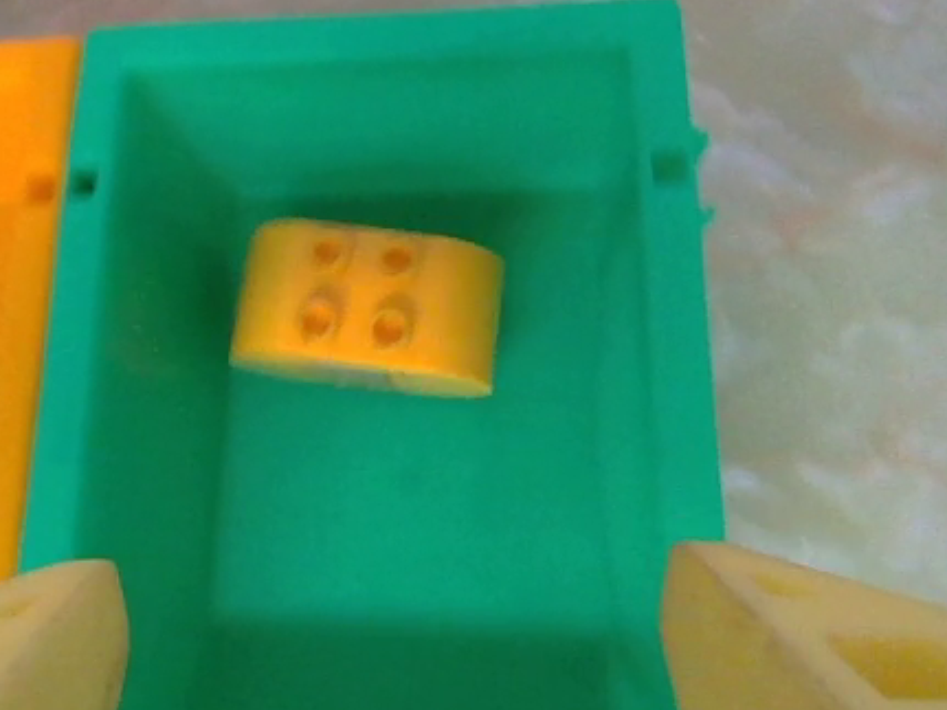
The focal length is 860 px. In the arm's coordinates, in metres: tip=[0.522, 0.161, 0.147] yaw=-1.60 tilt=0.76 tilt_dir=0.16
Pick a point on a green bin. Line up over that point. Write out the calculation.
Green bin: at (370, 36)
Going straight down, the gripper lands at: (485, 557)
Error right in the picture ≈ -0.009 m
Error up in the picture ≈ 0.100 m
Picture right, in the arm's axes = (cos(yaw), sin(yaw)) = (cos(-1.60), sin(-1.60)) = (-0.029, -1.000)
Picture up, in the arm's axes = (-sin(yaw), cos(yaw)) = (1.000, -0.029)
Move = error right * picture right + error up * picture up = -0.009 * (-0.029, -1.000) + 0.100 * (1.000, -0.029) = (0.100, 0.006) m
New position = tip + move = (0.522, 0.161) + (0.100, 0.006) = (0.622, 0.167) m
Length of the move = sqrt(0.100^2 + 0.006^2) = 0.100 m
Lined up before moving (within 0.02 m)? 0.100 >= 0.02, so no
